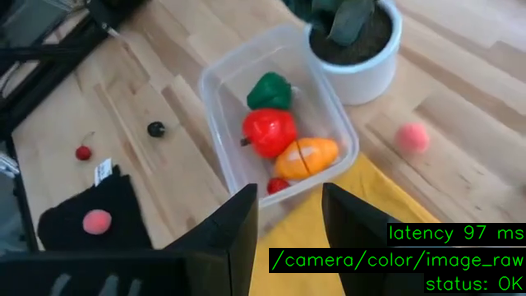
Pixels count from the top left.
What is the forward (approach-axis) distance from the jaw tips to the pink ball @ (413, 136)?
15.6 cm.
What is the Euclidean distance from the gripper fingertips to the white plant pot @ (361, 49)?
20.2 cm.
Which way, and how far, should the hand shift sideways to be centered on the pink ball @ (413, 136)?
13.2 cm to the right.
